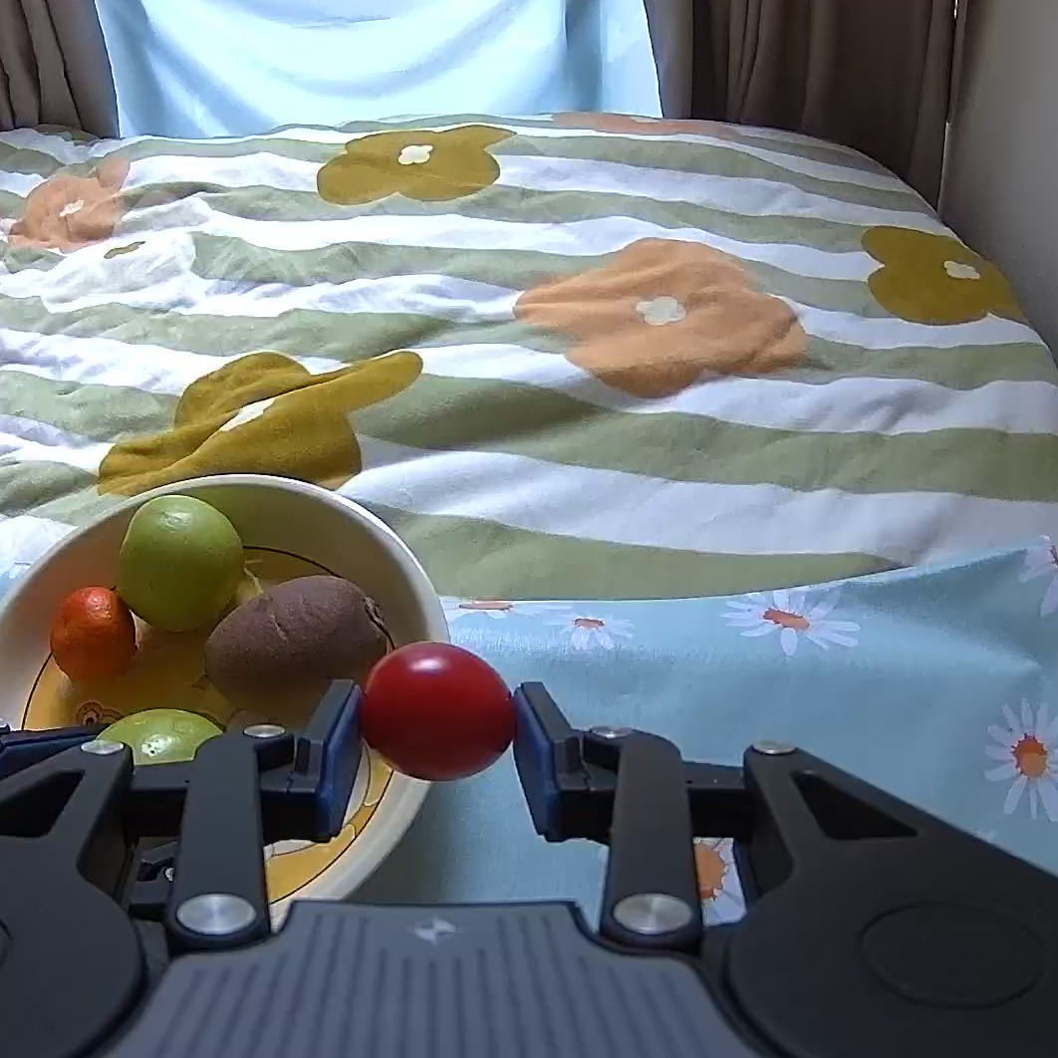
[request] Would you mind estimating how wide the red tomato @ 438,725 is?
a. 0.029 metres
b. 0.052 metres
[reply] a. 0.029 metres
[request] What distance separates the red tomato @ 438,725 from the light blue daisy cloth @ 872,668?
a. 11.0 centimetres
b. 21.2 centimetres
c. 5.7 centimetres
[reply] b. 21.2 centimetres
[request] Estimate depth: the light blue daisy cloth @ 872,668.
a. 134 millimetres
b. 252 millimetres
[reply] b. 252 millimetres
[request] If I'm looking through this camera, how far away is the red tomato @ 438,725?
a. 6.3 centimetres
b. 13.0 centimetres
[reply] b. 13.0 centimetres
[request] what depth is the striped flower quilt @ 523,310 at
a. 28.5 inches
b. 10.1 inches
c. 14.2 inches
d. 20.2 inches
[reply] a. 28.5 inches
